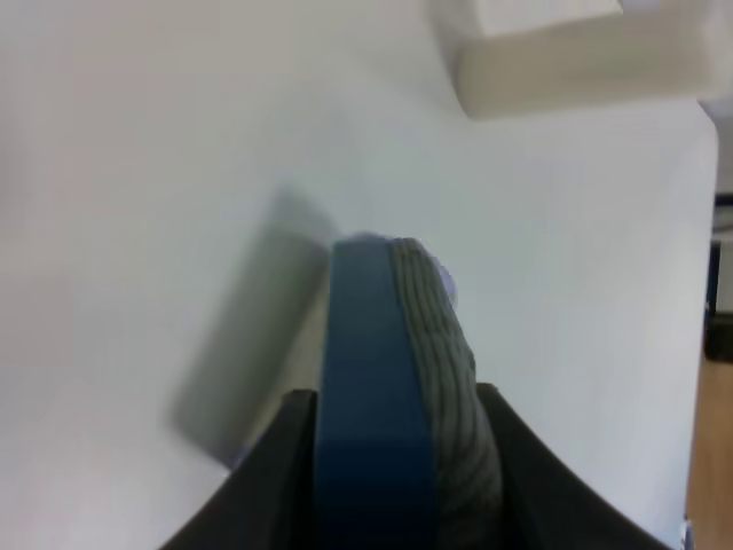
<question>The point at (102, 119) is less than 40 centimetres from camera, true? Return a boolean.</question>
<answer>true</answer>
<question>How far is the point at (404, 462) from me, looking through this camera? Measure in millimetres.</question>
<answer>The distance from the camera to the point at (404, 462) is 84 millimetres.</answer>
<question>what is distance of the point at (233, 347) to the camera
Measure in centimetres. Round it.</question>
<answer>Measured from the camera, the point at (233, 347) is 30 centimetres away.</answer>
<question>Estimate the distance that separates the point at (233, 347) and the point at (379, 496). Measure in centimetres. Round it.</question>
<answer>The actual distance between the point at (233, 347) and the point at (379, 496) is close to 23 centimetres.</answer>
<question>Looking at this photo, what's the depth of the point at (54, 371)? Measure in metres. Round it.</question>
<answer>Measured from the camera, the point at (54, 371) is 0.24 metres away.</answer>
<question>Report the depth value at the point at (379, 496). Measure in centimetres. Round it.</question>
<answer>Looking through the camera, the point at (379, 496) is about 8 centimetres away.</answer>
